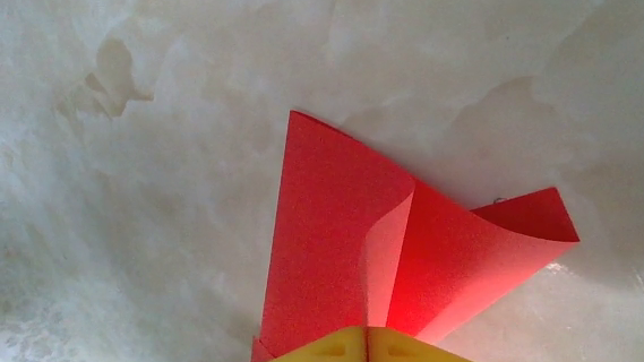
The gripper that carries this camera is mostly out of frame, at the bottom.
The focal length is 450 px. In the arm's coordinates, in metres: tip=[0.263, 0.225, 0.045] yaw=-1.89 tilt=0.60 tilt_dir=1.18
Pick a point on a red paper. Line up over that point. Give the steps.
Red paper: at (374, 250)
Where the gripper would land: (432, 276)
Gap right in the image ≈ -0.018 m
Gap up in the image ≈ 0.001 m
Image right, in the arm's axes = (cos(yaw), sin(yaw)) = (cos(-1.89), sin(-1.89)) = (-0.314, -0.949)
Image up, in the arm's axes = (-sin(yaw), cos(yaw)) = (0.949, -0.314)
Move = gap right · image right + gap up · image up = -0.018 · (-0.314, -0.949) + 0.001 · (0.949, -0.314) = (0.007, 0.017) m
New position = tip + move = (0.263, 0.225) + (0.007, 0.017) = (0.270, 0.242) m
Length of the move = √(0.007² + 0.017²) = 0.018 m
Already lined up (within 0.02 m)? 0.018 < 0.02, so yes
